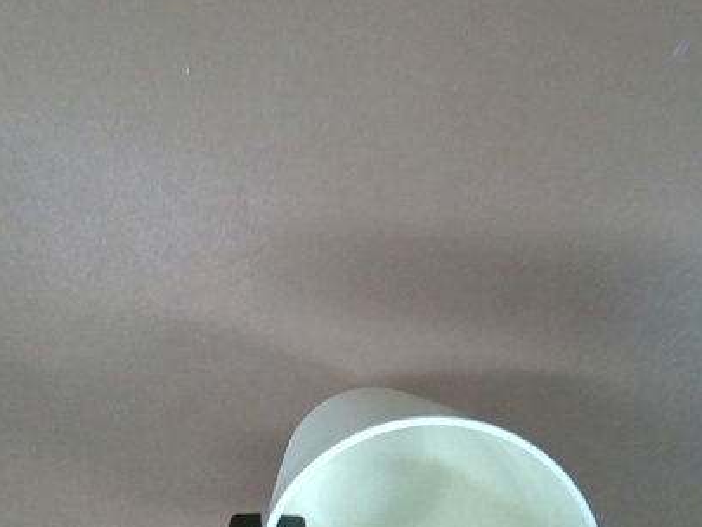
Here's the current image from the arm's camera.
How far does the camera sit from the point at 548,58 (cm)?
25.2 centimeters.
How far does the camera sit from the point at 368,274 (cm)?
25.4 centimeters.
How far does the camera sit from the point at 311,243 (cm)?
25.4 centimeters.
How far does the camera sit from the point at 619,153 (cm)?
25.3 centimeters.
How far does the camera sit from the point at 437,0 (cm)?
25.2 centimeters.
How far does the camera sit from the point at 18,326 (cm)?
25.4 centimeters.
